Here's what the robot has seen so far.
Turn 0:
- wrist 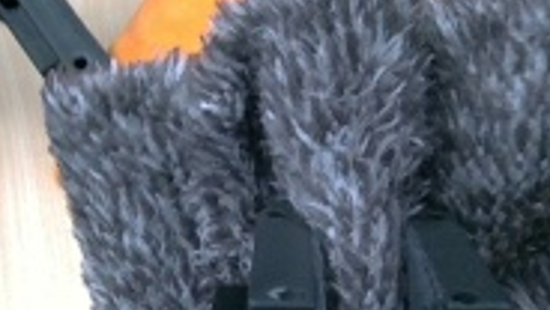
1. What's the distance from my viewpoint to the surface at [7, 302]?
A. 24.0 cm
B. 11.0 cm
A
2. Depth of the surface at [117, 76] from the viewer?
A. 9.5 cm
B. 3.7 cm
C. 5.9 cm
A
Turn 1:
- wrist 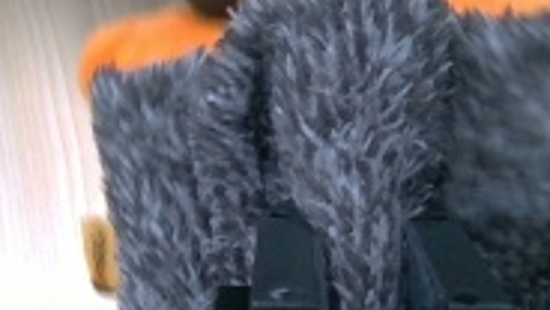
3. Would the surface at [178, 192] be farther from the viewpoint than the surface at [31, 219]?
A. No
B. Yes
A
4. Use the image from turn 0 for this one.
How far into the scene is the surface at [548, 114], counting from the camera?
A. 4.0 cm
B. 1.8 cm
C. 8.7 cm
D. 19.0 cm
C
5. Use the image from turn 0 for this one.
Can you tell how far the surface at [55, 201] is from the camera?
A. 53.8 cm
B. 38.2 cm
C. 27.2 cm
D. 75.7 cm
C
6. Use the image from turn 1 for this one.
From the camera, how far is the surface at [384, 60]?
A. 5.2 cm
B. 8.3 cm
B
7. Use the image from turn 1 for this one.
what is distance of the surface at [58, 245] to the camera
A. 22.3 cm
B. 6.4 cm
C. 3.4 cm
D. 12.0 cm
A
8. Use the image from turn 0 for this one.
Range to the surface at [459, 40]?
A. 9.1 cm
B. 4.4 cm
A
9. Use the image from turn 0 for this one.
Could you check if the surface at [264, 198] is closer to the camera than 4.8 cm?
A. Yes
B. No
B
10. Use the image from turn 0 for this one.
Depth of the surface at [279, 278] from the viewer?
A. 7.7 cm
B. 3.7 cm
A
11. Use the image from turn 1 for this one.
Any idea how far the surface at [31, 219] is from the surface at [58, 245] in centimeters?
1.6 cm
